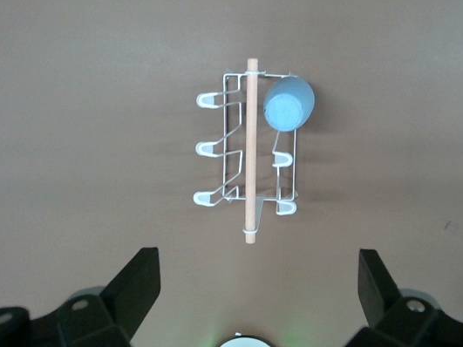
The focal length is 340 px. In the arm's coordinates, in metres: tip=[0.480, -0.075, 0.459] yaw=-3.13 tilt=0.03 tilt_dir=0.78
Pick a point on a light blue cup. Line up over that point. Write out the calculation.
Light blue cup: at (288, 104)
Spot straight below the gripper: (278, 162)
Offset right in the image ≈ 0.015 m
Offset up in the image ≈ 0.079 m
Image right, in the arm's axes = (cos(yaw), sin(yaw)) = (cos(-3.13), sin(-3.13)) = (-1.000, -0.012)
Image up, in the arm's axes = (-sin(yaw), cos(yaw)) = (0.012, -1.000)
Move = offset right × image right + offset up × image up = 0.015 × (-1.000, -0.012) + 0.079 × (0.012, -1.000) = (-0.014, -0.079) m
New position = tip + move = (0.480, -0.075) + (-0.014, -0.079) = (0.466, -0.154) m
Distance to move = √((-0.014)² + (-0.079)²) = 0.080 m
Lined up before moving (within 0.02 m)? 0.080 ≥ 0.02, so no
